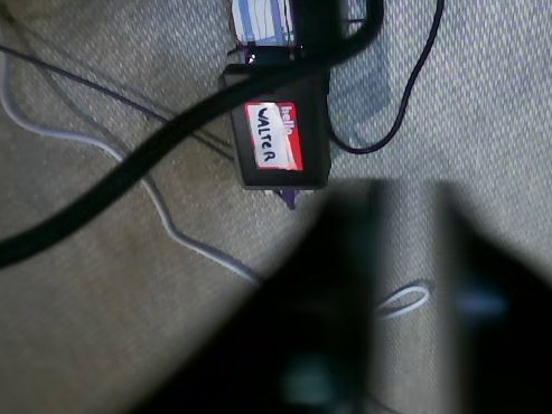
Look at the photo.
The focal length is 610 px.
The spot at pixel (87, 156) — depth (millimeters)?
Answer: Its depth is about 796 mm.
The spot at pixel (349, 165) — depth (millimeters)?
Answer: Its depth is about 738 mm.
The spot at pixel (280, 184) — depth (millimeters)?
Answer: Its depth is about 669 mm.
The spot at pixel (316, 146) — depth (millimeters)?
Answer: Its depth is about 649 mm.
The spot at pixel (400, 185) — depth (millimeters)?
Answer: Its depth is about 742 mm.
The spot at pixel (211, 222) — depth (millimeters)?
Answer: Its depth is about 823 mm.
